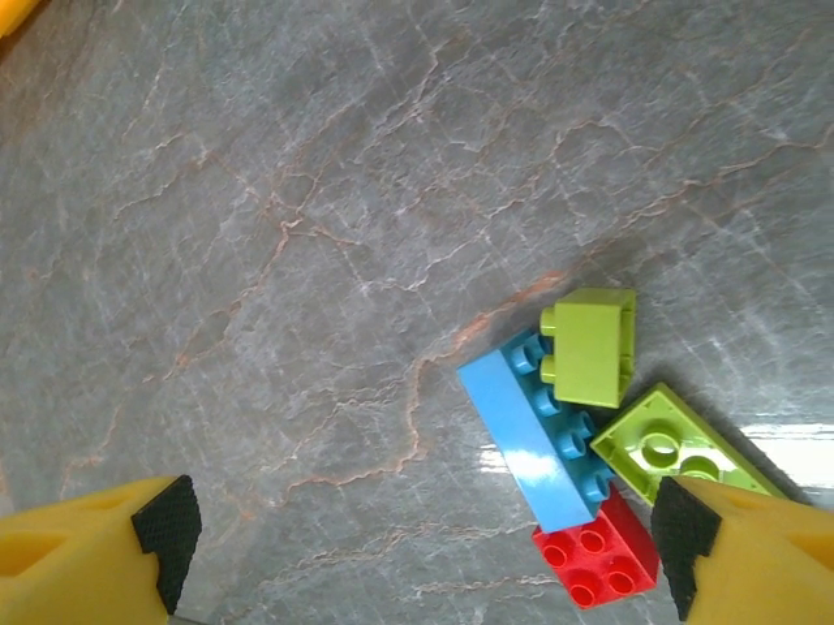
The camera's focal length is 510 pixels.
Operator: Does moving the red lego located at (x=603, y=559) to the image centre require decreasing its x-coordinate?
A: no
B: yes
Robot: B: yes
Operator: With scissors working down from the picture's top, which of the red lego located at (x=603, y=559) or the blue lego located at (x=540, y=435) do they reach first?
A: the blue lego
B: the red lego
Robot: A: the blue lego
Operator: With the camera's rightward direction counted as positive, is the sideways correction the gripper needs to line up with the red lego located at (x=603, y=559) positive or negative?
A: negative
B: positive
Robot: B: positive
